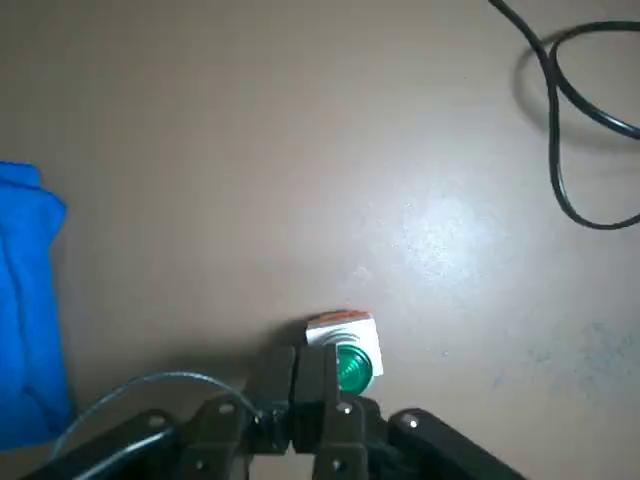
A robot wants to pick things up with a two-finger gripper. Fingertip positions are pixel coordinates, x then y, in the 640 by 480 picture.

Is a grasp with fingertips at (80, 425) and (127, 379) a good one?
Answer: Yes

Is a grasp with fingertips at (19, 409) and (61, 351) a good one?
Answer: No

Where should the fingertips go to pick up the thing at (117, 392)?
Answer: [[75, 420], [131, 383]]

